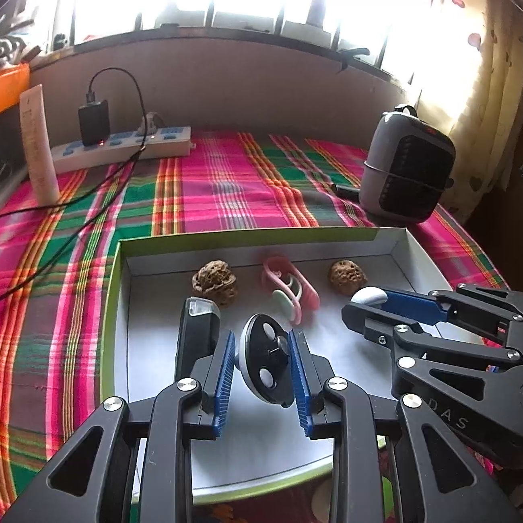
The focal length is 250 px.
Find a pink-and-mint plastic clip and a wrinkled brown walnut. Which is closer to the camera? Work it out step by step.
Pink-and-mint plastic clip: at (290, 288), depth ≈ 16.1 cm
Wrinkled brown walnut: at (215, 282), depth ≈ 13.9 cm
Comparison: 13.9 < 16.1
Closer to the camera: wrinkled brown walnut
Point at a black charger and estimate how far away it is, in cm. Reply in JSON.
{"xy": [94, 121], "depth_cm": 24.6}
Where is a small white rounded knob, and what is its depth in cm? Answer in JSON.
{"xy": [368, 296], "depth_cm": 14.7}
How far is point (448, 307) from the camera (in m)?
0.119
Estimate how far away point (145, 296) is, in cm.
15.4
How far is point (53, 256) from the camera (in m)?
0.156
